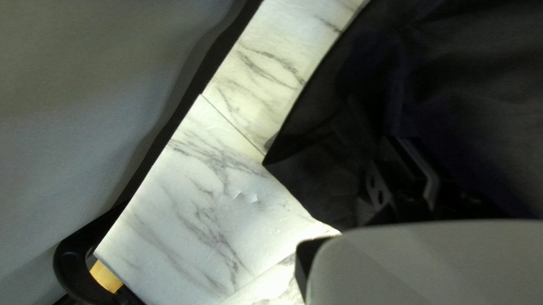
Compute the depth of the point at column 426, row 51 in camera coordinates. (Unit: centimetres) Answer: About 17.9 cm from the camera.
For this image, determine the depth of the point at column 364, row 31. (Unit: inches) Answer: Maybe 7.3 in.
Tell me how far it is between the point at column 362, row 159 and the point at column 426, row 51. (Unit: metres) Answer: ~0.077 m
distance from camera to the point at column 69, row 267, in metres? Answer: The camera is 0.401 m from the point at column 69, row 267.
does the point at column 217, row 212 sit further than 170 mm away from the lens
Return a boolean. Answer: true
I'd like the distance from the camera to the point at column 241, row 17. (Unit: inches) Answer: Close to 8.5 in.
